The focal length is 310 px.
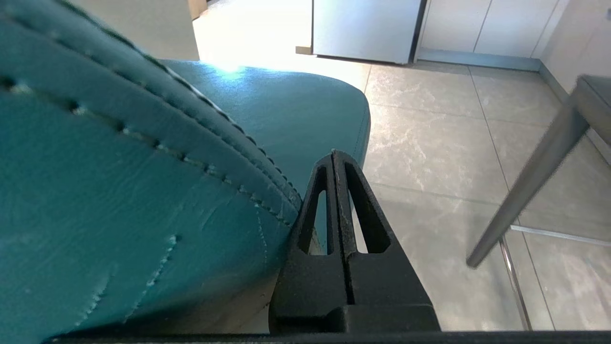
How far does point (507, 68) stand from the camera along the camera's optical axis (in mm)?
1965

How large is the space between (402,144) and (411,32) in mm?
883

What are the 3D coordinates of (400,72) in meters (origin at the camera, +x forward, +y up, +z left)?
(1.912, 0.616, -0.575)

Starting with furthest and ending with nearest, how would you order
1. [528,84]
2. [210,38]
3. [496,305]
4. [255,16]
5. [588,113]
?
[255,16] > [210,38] > [528,84] > [496,305] > [588,113]

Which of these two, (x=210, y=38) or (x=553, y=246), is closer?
(x=553, y=246)

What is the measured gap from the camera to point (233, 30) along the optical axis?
2.498m

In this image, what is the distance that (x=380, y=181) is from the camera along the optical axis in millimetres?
1170

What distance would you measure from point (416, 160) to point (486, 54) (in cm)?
114.0

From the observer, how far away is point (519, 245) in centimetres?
95.3

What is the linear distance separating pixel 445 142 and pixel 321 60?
3.461 feet

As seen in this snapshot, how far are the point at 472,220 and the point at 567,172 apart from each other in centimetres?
53.5

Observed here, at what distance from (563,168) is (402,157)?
0.635m

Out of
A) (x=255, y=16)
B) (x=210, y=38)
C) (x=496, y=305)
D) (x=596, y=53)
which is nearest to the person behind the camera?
(x=496, y=305)

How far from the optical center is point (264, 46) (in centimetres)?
224.2

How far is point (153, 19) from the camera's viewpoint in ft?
2.551

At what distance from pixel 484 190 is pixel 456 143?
29.8cm

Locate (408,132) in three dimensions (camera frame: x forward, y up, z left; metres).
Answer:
(1.419, 0.184, -0.466)

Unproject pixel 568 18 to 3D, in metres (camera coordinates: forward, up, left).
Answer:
(1.637, 0.815, -1.388)

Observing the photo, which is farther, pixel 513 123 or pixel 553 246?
pixel 513 123

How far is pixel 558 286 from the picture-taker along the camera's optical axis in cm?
85.0

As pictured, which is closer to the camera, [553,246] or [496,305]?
[496,305]

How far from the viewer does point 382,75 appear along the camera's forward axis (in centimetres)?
188.6

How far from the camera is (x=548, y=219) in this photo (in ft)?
3.400
